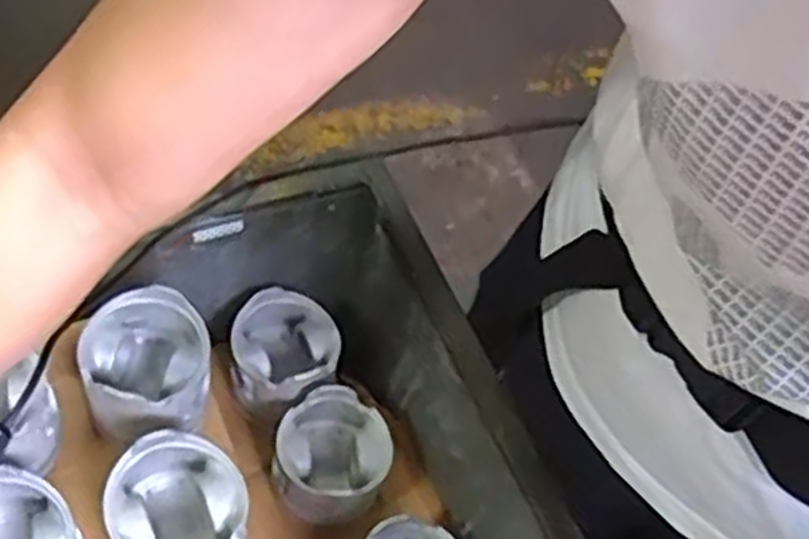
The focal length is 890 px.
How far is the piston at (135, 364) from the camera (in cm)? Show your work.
Edge pixels: (129, 290), (129, 443)
True size ~ 11.0 cm
Size in the image = 443 - 290 = 153 px
Distance = focal length * true size / size in the image = 890 * 11.0 / 153 = 64.0 cm
